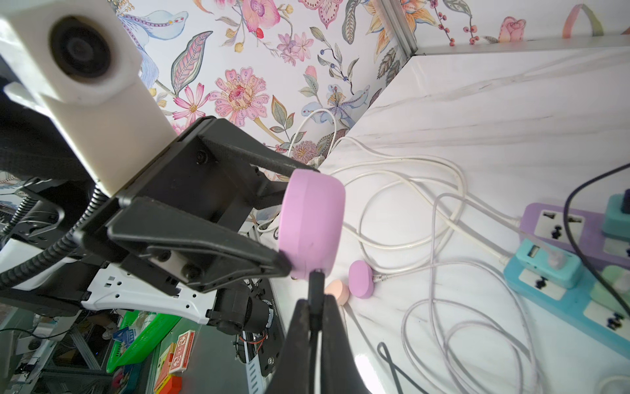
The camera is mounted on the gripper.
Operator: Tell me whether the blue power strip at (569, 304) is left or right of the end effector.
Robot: right
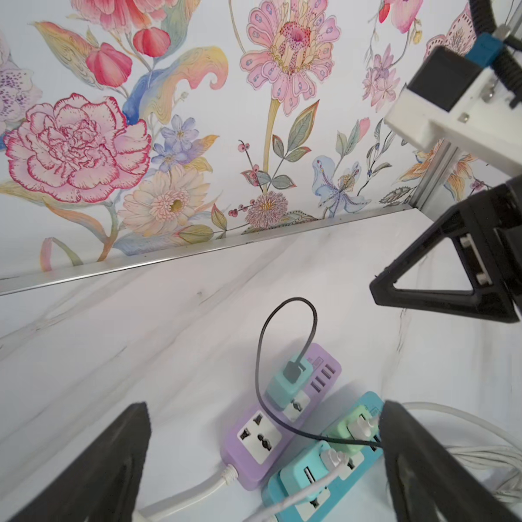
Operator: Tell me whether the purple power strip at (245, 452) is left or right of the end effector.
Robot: left
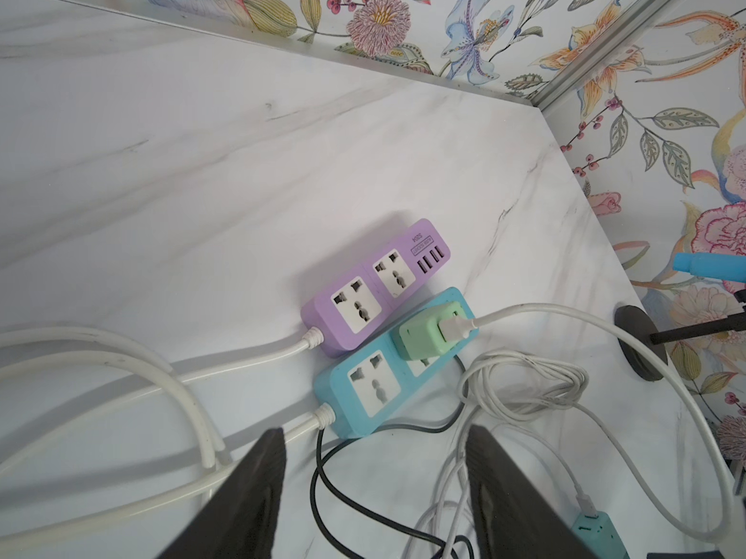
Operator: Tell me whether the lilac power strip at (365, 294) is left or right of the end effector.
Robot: left
